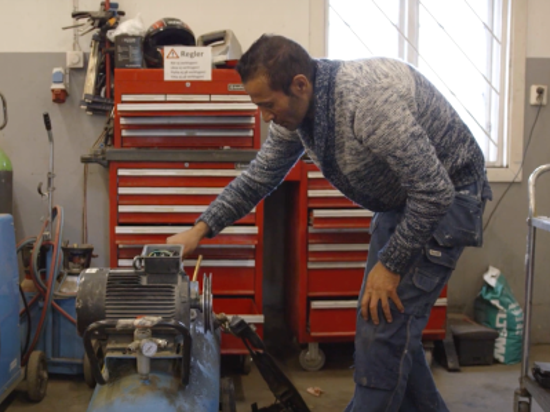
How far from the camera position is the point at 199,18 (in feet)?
10.1

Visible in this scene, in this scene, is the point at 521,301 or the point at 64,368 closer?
the point at 64,368

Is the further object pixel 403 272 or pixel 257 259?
pixel 257 259

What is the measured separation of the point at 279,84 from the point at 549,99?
2.49 m

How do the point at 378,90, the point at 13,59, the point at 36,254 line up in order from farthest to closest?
the point at 13,59 → the point at 36,254 → the point at 378,90

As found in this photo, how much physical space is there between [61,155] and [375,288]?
2.18m

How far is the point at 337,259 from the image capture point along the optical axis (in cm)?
273

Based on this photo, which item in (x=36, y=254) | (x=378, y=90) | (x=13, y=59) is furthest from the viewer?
(x=13, y=59)

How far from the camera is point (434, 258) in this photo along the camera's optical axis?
153 cm

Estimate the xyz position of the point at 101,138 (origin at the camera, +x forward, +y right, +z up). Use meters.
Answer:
(3.03, -0.95, 0.37)

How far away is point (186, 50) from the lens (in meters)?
2.51

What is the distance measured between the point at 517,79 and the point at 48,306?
2774mm

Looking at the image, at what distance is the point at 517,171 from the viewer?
3.34 meters

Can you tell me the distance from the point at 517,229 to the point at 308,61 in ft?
7.79

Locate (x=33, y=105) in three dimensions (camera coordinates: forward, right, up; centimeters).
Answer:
(303, -132, 55)

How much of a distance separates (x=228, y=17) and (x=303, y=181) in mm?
1072

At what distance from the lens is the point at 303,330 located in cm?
276

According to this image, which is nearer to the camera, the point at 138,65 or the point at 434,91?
the point at 434,91

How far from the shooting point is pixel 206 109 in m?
2.52

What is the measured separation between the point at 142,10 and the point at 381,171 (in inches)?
80.6

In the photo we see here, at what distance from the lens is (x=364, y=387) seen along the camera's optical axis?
156 centimetres

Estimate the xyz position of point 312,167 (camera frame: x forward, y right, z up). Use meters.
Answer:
(2.67, 0.17, 0.18)

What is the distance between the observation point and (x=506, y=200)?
3.36 m
